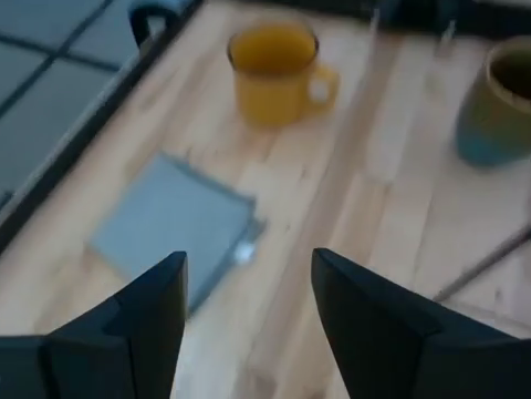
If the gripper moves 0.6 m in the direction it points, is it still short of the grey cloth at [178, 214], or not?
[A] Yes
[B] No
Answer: [B]
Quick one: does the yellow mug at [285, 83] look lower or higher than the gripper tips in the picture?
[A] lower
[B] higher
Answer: [B]
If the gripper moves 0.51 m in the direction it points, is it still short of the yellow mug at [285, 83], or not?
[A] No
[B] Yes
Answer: [A]
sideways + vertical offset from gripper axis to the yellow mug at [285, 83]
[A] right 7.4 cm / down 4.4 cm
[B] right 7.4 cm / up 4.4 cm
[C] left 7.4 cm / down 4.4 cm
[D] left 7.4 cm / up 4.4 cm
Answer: [B]
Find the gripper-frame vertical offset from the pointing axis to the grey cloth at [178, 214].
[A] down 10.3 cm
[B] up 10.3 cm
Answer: [A]
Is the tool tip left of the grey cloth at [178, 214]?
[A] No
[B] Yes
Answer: [A]
